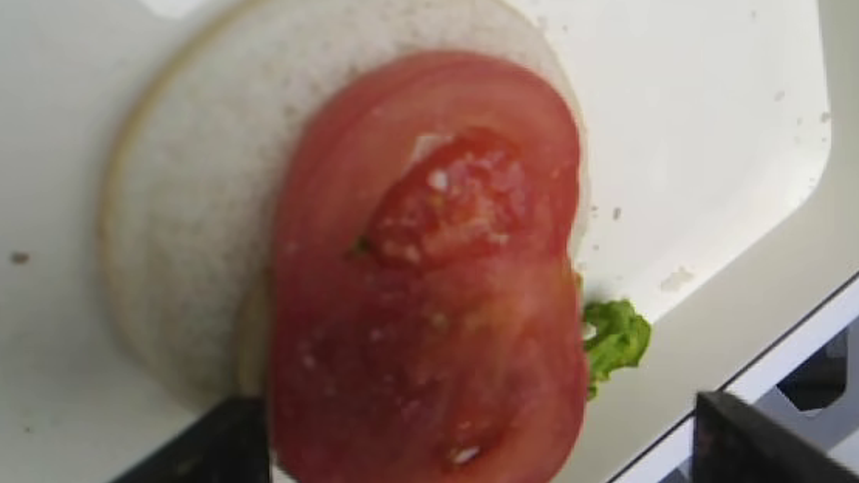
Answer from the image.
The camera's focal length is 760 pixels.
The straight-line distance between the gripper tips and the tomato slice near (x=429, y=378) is 0.023 metres.
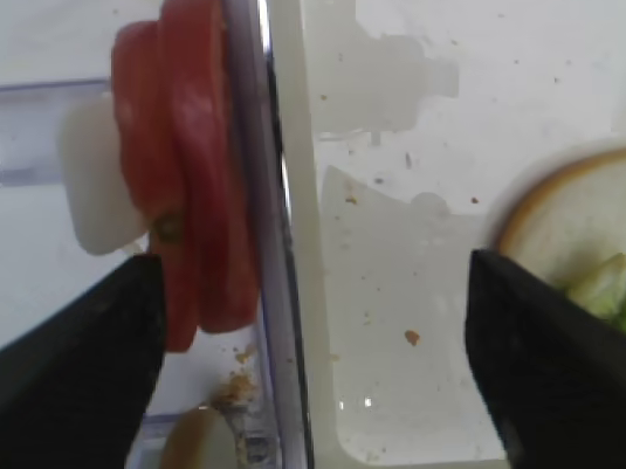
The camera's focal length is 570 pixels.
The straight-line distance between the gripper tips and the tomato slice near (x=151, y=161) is 0.050 metres.
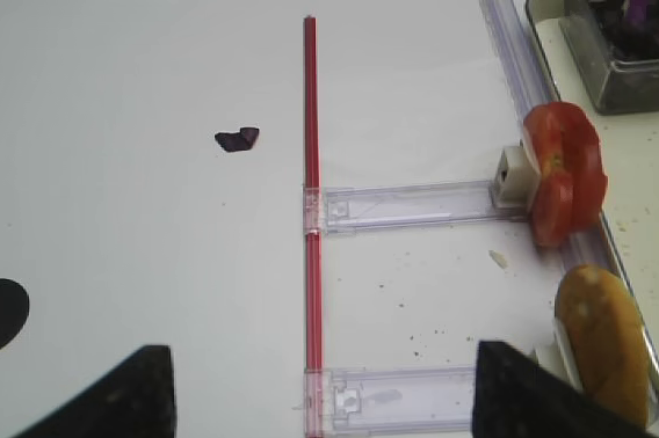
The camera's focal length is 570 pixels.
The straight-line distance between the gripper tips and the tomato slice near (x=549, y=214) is 0.266 metres.
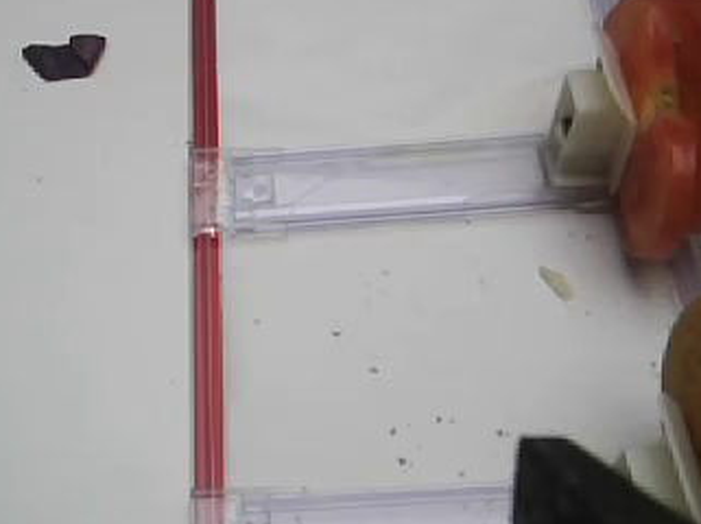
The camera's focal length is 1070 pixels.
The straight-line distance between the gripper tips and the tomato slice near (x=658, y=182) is 0.262 metres.
